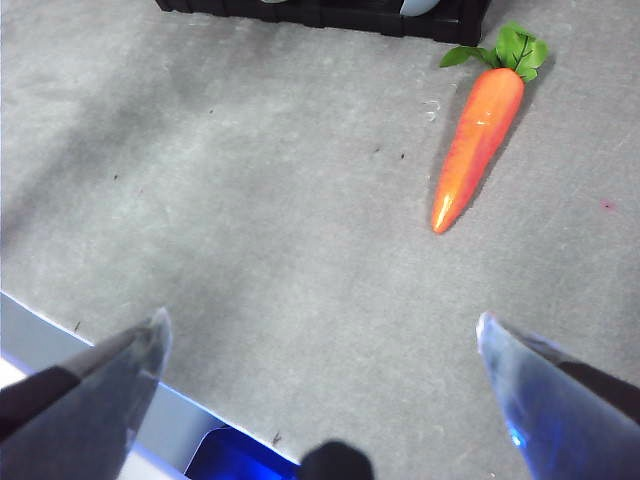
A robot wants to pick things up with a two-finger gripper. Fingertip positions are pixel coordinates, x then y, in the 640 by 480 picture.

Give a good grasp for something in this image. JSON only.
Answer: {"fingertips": [[438, 152], [504, 168]]}

